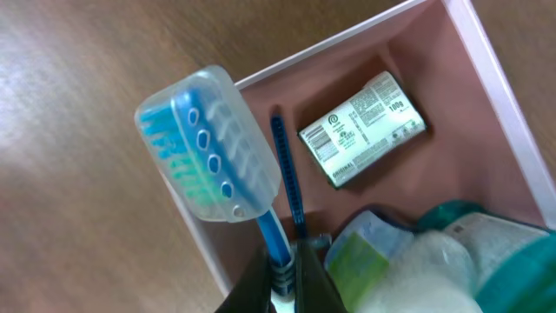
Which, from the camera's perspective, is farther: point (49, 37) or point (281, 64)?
point (49, 37)

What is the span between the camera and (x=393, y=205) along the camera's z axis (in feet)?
0.807

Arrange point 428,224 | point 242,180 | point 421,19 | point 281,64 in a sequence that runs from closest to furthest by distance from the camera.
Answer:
point 242,180 < point 281,64 < point 421,19 < point 428,224

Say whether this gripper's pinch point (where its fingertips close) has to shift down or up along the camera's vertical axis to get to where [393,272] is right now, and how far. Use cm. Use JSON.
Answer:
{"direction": "down", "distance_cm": 2.7}

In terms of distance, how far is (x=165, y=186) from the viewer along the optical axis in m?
0.242

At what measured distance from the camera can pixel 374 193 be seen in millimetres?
246

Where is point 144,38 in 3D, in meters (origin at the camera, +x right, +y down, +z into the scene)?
(-0.112, -0.100, 0.240)

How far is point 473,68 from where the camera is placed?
16.8cm

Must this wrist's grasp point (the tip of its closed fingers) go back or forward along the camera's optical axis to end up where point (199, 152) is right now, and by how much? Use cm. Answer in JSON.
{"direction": "back", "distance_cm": 3.0}

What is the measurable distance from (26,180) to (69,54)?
0.114 metres

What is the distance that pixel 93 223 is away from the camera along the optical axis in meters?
0.240

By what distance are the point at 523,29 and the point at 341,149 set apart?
0.206 m

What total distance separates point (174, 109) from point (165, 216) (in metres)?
0.203

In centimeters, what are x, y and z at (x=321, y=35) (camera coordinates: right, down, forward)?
(4.0, -10.4, 24.4)

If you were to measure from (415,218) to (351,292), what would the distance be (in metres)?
0.116

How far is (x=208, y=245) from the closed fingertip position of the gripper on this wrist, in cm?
7.2

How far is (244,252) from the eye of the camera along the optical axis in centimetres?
20.5

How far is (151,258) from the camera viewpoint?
0.242m

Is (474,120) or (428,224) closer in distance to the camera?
(474,120)

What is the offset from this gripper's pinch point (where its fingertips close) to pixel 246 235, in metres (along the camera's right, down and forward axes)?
(-0.022, 0.025, 0.119)

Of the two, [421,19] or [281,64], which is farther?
[421,19]

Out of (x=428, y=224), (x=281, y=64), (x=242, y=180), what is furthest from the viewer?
(x=428, y=224)

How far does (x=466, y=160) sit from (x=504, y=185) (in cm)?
3.2

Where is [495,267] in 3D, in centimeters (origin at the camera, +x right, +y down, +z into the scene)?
(12.0, 6.1, 15.1)

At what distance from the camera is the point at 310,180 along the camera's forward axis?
0.244 metres

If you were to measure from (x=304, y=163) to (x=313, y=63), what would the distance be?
0.286 ft

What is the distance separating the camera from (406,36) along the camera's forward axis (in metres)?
0.213
